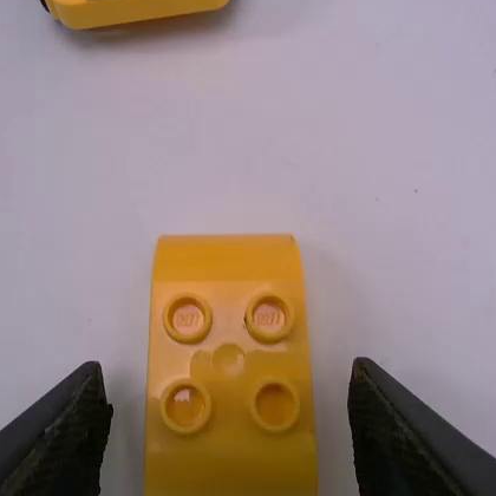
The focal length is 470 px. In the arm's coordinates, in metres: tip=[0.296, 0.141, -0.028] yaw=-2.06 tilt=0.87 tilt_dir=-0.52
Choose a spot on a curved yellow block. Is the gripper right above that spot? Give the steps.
Curved yellow block: at (230, 359)
Where the gripper would land: (229, 387)
Error right in the image ≈ 0.000 m
Error up in the image ≈ 0.004 m
Image right, in the arm's axes = (cos(yaw), sin(yaw)) = (cos(-2.06), sin(-2.06)) = (-0.470, -0.883)
Image up, in the arm's axes = (-sin(yaw), cos(yaw)) = (0.883, -0.470)
Move = error right * image right + error up * image up = 0.000 * (-0.470, -0.883) + 0.004 * (0.883, -0.470) = (0.004, -0.002) m
New position = tip + move = (0.296, 0.141) + (0.004, -0.002) = (0.300, 0.139) m
Distance to move = sqrt(0.004^2 + (-0.002)^2) = 0.004 m
Lined up (within 0.02 m)? 0.004 < 0.02, so yes
